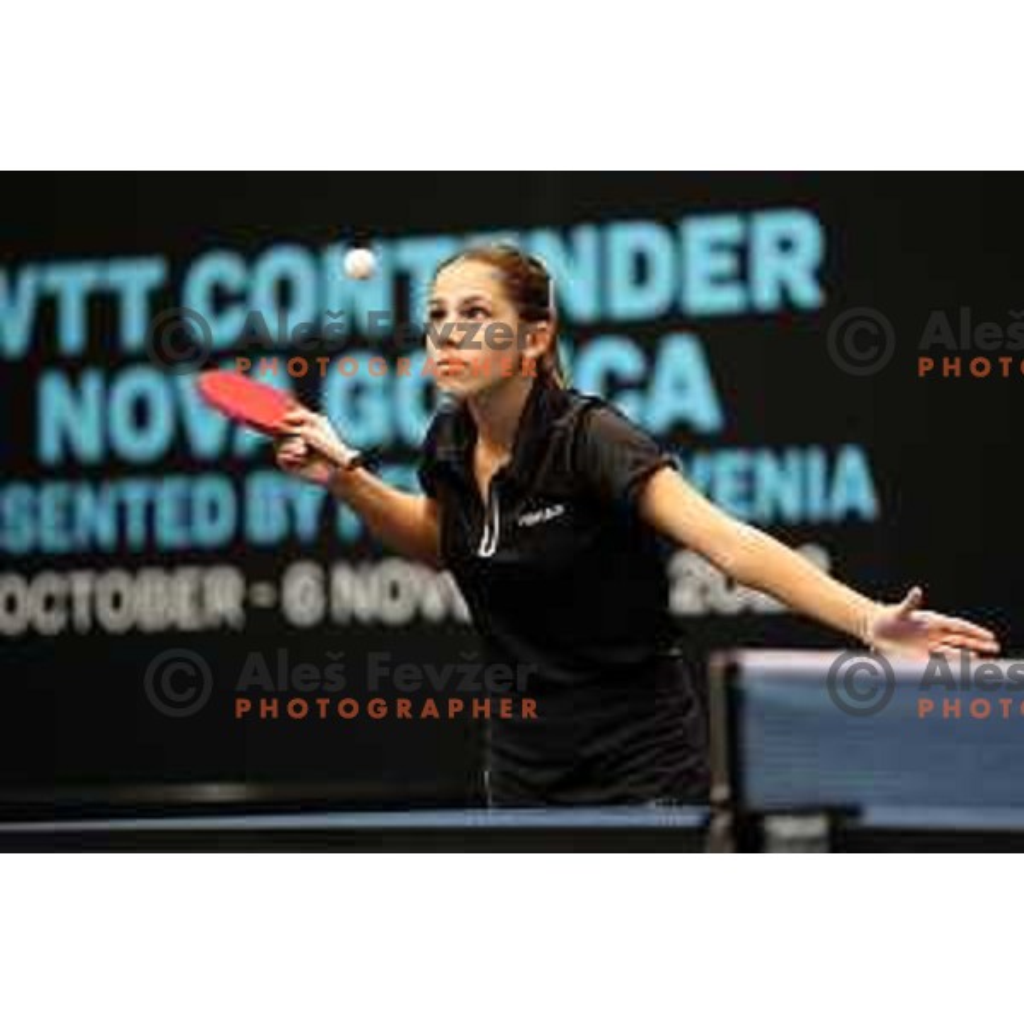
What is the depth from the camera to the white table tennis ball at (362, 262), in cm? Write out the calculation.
Opposite edges: (342, 265), (377, 265)
Physical size across the view ≈ 8.2 cm
Size in pixels = 377 − 342 = 35 px
Focal length ≈ 4460 px
Distance from the camera = focal length × physical size / size in pixels = 4460 × 8.2 / 35 = 1044.9 cm
